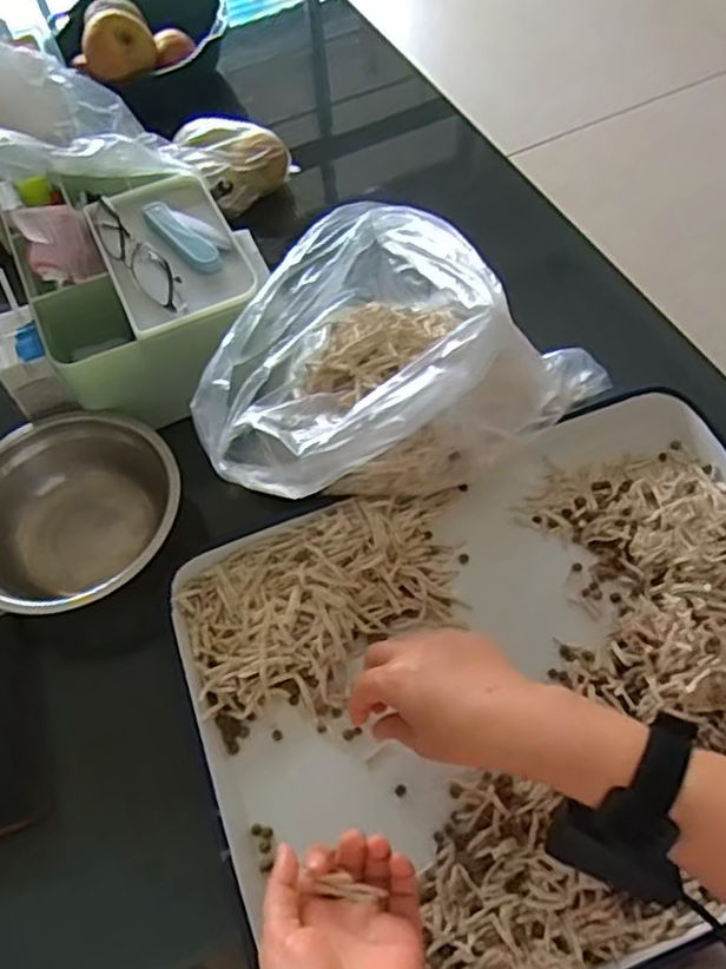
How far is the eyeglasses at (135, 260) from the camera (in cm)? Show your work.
Opposite edges: (93, 212), (186, 310)
Real span ≈ 11.1 cm
Span in pixels = √((186 - 93)² + (310 - 212)²) = 135 px
Focal length ≈ 740 px
Depth = focal length × real span / span in pixels = 740 × 11.1 / 135 = 60.8 cm
